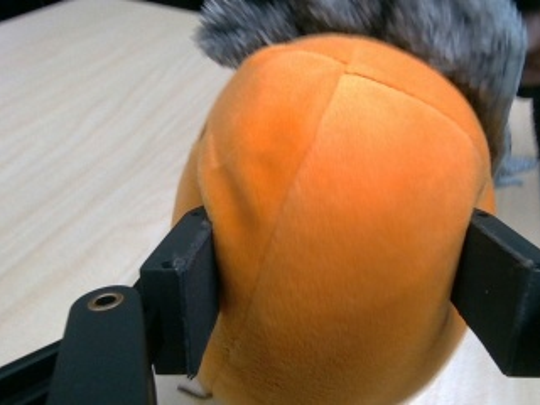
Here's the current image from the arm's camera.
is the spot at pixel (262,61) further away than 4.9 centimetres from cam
Yes

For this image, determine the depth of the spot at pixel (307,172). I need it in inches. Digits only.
2.9

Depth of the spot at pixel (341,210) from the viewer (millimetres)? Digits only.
73

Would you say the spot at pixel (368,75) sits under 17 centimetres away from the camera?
Yes

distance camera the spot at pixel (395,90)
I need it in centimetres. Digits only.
7.8

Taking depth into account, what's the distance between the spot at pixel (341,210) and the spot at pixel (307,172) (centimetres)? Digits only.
1.0

